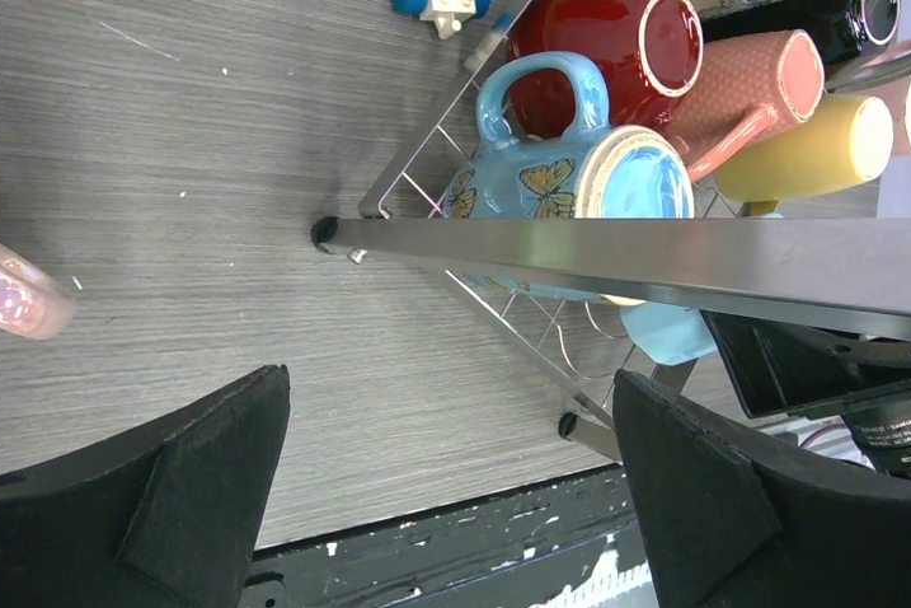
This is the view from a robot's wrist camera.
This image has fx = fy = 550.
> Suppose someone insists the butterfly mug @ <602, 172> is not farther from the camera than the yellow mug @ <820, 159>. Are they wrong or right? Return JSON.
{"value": "right"}
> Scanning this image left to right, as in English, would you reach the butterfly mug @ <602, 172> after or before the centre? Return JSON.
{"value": "after"}
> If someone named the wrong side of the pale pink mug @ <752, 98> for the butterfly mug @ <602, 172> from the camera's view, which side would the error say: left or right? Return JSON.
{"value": "right"}
